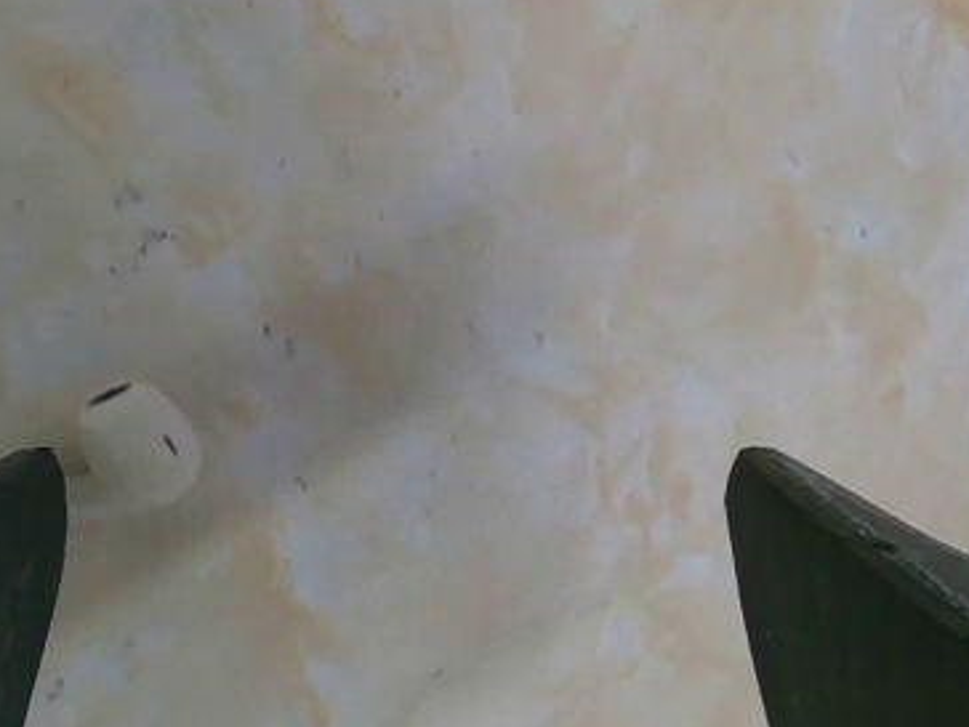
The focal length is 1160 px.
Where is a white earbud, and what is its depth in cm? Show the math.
Position in the image: (131, 472)
Edge pixels: (120, 384), (138, 510)
Size in the image = √((138 − 120)² + (510 − 384)²) = 127 px
True size ≈ 1.9 cm
Depth = focal length × true size ÷ size in the image = 1160 × 1.9 ÷ 127 = 17.4 cm
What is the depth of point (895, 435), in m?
0.272
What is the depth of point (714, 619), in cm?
24.6
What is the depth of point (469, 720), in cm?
21.2
